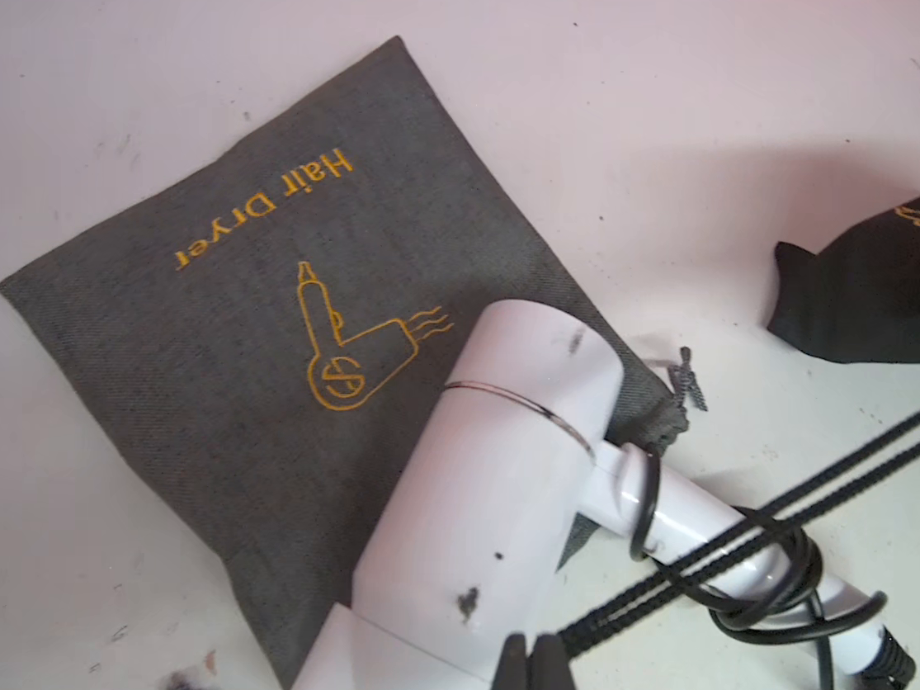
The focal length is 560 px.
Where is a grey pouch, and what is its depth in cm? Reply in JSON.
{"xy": [252, 321], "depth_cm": 22.4}
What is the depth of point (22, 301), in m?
0.236
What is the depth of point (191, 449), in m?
0.201
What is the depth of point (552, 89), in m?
0.341
